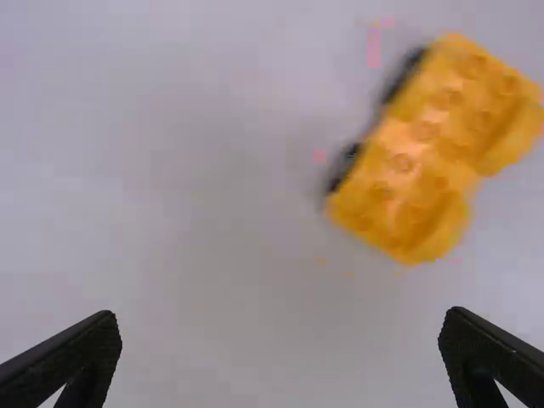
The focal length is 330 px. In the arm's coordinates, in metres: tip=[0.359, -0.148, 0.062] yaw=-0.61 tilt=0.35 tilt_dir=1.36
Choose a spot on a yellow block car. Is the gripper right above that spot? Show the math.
Yellow block car: at (425, 152)
Spot straight below the gripper: (303, 247)
Error right in the image ~ 0.056 m
Error up in the image ~ 0.051 m
Image right, in the arm's axes = (cos(yaw), sin(yaw)) = (cos(-0.61), sin(-0.61)) = (0.820, -0.573)
Image up, in the arm's axes = (-sin(yaw), cos(yaw)) = (0.573, 0.820)
Move = error right * image right + error up * image up = 0.056 * (0.820, -0.573) + 0.051 * (0.573, 0.820) = (0.075, 0.010) m
New position = tip + move = (0.359, -0.148) + (0.075, 0.010) = (0.434, -0.138) m
Distance to move = sqrt(0.075**2 + 0.010**2) = 0.076 m
Lined up (within 0.02 m)? 0.076 >= 0.02, so no
